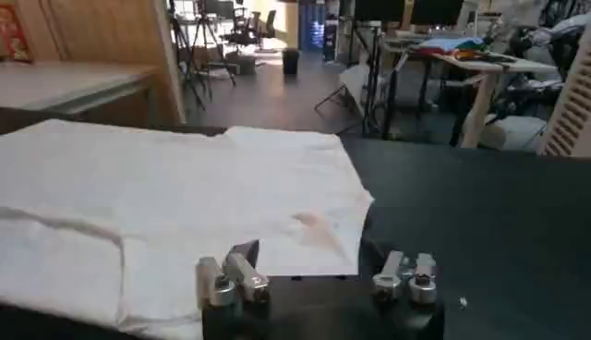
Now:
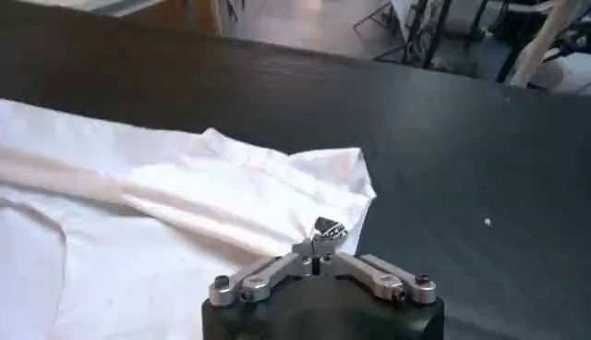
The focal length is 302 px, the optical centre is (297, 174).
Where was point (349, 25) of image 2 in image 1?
[311, 107]
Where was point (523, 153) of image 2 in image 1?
[486, 214]
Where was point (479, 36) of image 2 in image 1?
[427, 108]
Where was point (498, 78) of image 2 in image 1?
[450, 142]
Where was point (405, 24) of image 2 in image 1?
[360, 102]
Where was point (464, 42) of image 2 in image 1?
[414, 113]
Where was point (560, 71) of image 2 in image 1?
[502, 131]
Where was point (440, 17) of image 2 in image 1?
[390, 94]
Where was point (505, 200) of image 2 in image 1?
[479, 269]
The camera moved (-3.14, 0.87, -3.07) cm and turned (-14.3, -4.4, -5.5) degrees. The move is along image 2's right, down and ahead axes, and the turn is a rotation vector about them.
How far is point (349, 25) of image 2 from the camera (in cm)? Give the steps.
Match in image 1: (311, 107)
Lens distortion: small
Without the rotation = (311, 107) rotated by (14.3, 4.4, 5.5) degrees = (348, 24)
Disparity in x = 348 − 349 = -1 px, too small to triangulate
Depth by eye ≈ 323.0 cm
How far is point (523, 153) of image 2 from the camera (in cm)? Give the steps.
Match in image 1: (486, 214)
Lens distortion: small
Without the rotation = (486, 214) rotated by (14.3, 4.4, 5.5) degrees = (517, 158)
Disparity in x = 517 − 523 = -6 px, too small to triangulate
Depth by eye ≈ 36.3 cm
